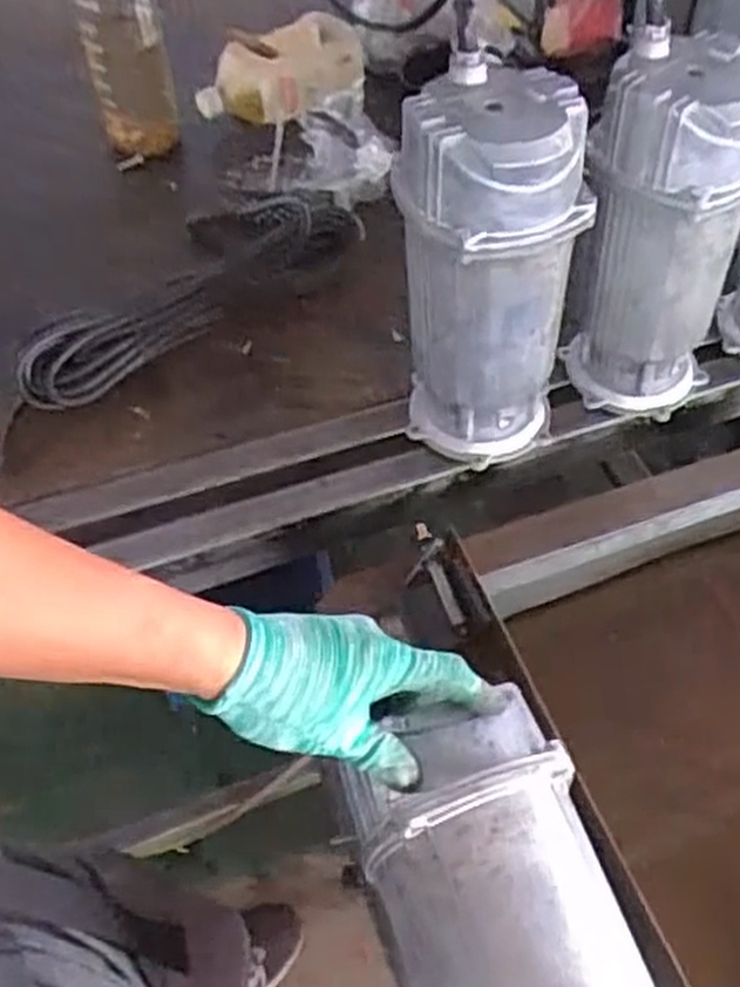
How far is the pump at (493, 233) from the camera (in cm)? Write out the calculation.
Opposite edges: (480, 51), (509, 457)
Actual size: about 32.1 cm
Apparent size = sqrt((509 - 480)^2 + (457 - 51)^2) = 407 px
Focal length: about 920 px
Depth = focal length * actual size / apparent size = 920 * 32.1 / 407 = 72.6 cm
